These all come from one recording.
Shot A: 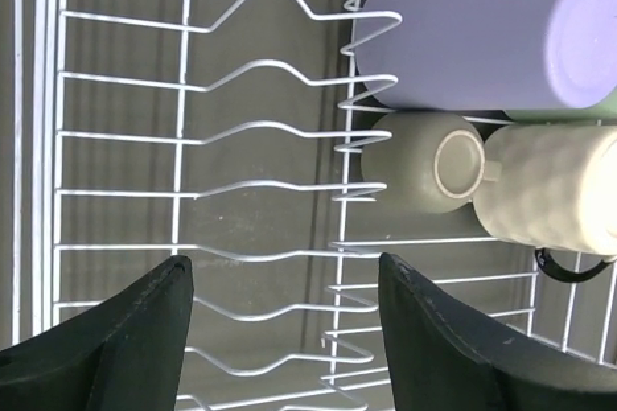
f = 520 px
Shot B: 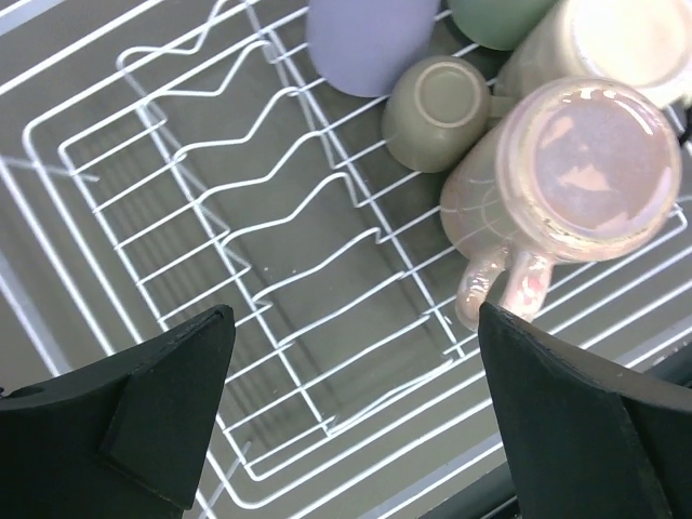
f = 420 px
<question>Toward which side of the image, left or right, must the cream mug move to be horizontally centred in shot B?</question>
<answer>left</answer>
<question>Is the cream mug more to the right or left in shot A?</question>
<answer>right</answer>
